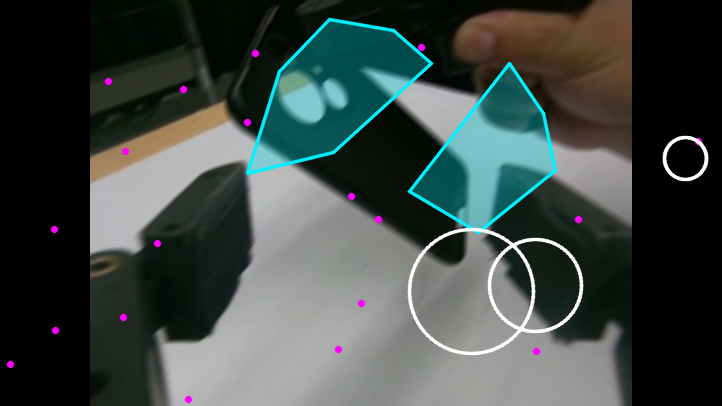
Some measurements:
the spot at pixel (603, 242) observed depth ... 73 millimetres.
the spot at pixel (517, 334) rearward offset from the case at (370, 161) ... 47 millimetres.
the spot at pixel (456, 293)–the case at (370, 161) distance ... 129 millimetres.
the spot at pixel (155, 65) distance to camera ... 1580 millimetres.
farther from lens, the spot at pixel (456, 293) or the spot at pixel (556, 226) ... The spot at pixel (456, 293).
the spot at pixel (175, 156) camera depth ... 411 millimetres.
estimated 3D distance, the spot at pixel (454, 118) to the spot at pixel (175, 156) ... 342 millimetres.
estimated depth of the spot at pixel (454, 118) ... 476 millimetres.
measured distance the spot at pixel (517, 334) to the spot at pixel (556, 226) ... 188 millimetres.
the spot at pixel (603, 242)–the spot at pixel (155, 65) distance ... 1889 millimetres.
